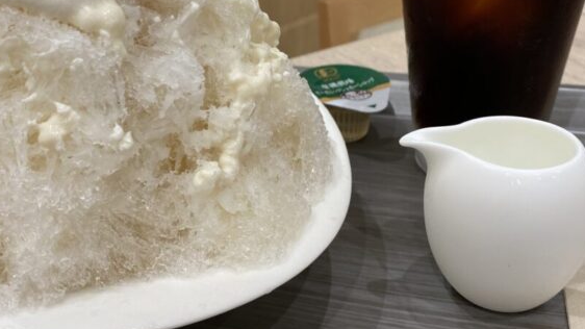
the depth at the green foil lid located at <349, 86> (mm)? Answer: 399 mm.
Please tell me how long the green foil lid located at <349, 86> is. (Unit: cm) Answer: 3.9 cm.
